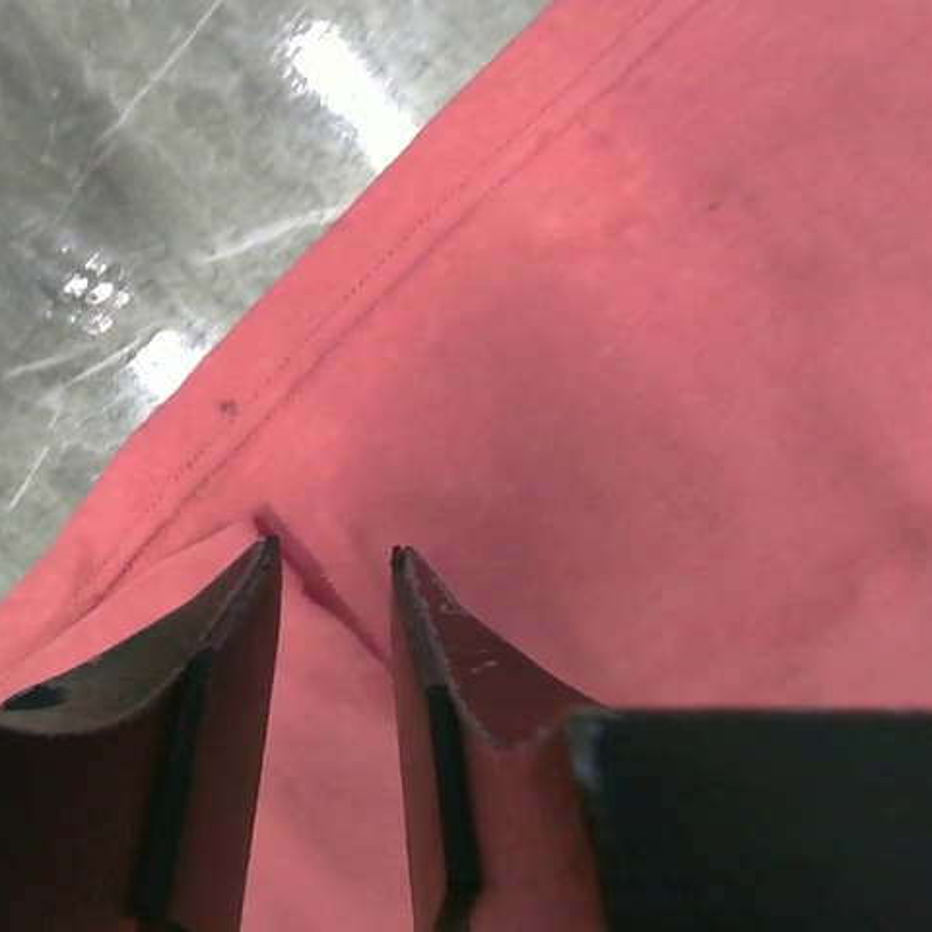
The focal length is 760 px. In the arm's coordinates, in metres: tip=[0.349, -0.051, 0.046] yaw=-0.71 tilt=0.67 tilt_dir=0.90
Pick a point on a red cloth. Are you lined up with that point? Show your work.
Red cloth: at (635, 350)
Going straight down, the gripper lands at: (345, 515)
Error right in the image ~ 0.066 m
Error up in the image ~ 0.040 m
Image right, in the arm's axes = (cos(yaw), sin(yaw)) = (cos(-0.71), sin(-0.71)) = (0.758, -0.652)
Image up, in the arm's axes = (-sin(yaw), cos(yaw)) = (0.652, 0.758)
Move = error right * image right + error up * image up = 0.066 * (0.758, -0.652) + 0.040 * (0.652, 0.758) = (0.076, -0.013) m
Goal = tip + move = (0.349, -0.051) + (0.076, -0.013) = (0.425, -0.064) m
Length of the move = sqrt(0.076**2 + (-0.013)**2) = 0.077 m
Lined up (within 0.02 m)? 0.077 >= 0.02, so no
